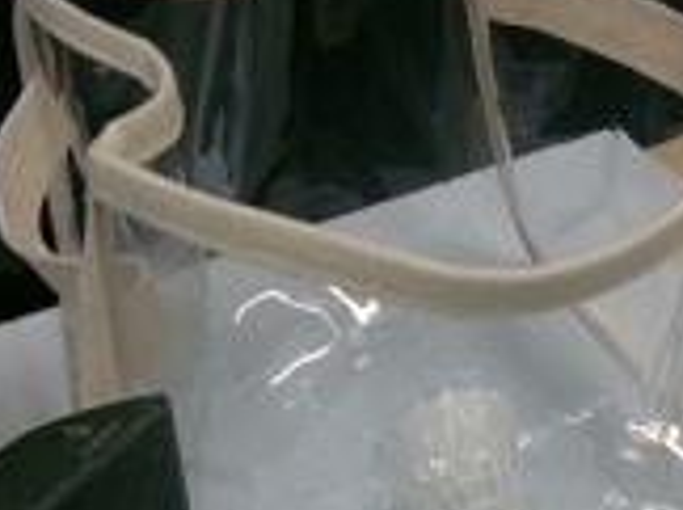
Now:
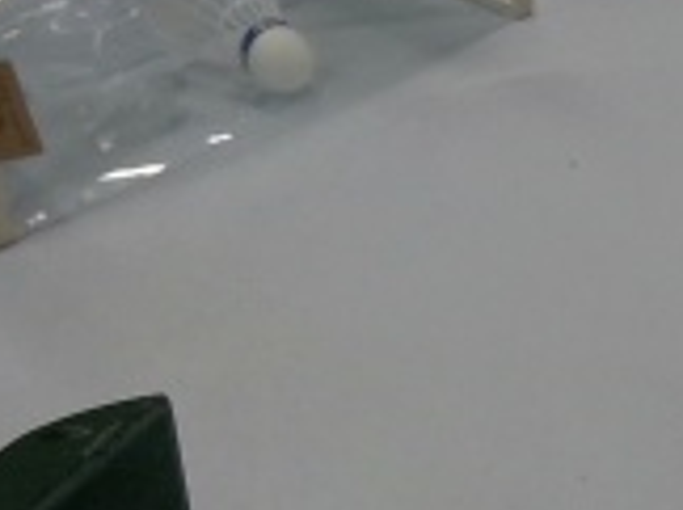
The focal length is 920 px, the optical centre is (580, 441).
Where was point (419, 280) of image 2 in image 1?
out of view
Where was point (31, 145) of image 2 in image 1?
out of view
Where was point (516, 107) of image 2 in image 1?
out of view
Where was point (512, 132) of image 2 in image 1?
out of view
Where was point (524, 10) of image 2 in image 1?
out of view
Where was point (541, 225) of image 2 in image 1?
out of view
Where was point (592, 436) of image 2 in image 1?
out of view
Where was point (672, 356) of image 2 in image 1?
out of view
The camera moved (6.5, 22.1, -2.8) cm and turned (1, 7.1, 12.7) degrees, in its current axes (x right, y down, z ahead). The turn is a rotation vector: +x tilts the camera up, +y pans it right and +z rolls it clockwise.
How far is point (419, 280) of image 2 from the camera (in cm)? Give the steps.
Same point in image 1: out of view, so can't triangulate
Estimated depth: about 28.8 cm
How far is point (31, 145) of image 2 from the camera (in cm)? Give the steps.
Same point in image 1: out of view, so can't triangulate
Estimated depth: about 31.1 cm
